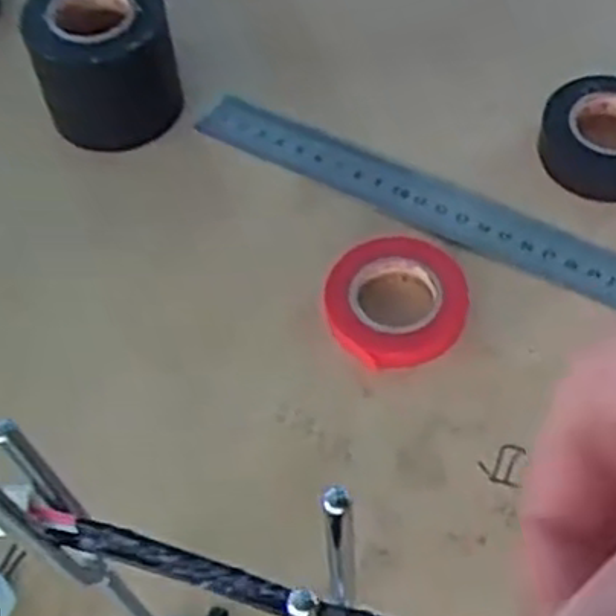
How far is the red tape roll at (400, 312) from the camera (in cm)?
40.4
